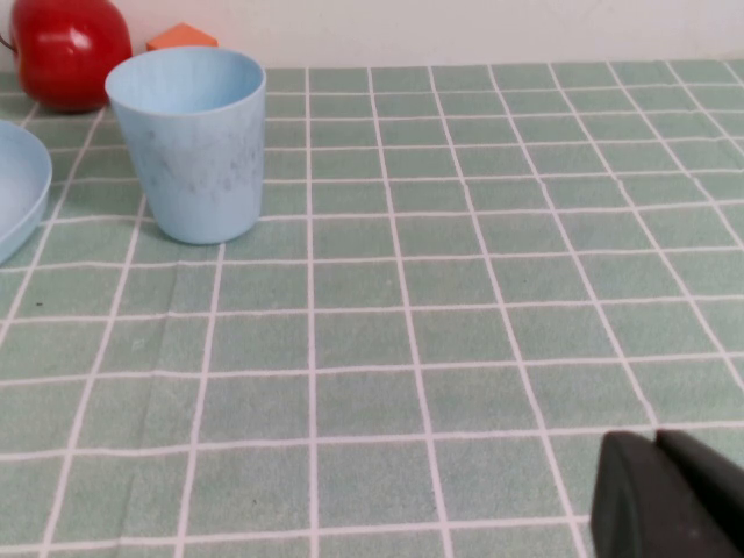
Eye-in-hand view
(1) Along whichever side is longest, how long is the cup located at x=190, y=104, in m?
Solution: Approximately 0.106 m.
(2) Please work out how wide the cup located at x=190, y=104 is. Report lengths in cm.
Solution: Looks like 6.8 cm.
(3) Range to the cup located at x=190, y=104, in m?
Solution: The camera is 0.396 m from the cup located at x=190, y=104.
